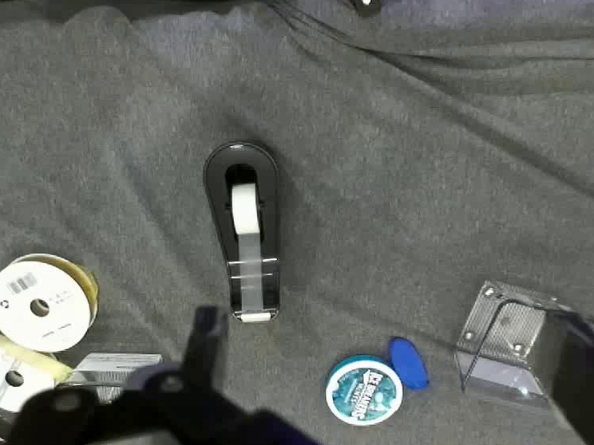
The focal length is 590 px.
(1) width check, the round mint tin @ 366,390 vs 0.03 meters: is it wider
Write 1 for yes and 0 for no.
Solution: 1
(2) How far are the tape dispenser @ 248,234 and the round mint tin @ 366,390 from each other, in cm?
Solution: roughly 21.3 centimeters
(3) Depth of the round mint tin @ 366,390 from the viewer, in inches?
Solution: roughly 23.6 inches
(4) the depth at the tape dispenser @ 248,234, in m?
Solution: roughly 0.510 meters
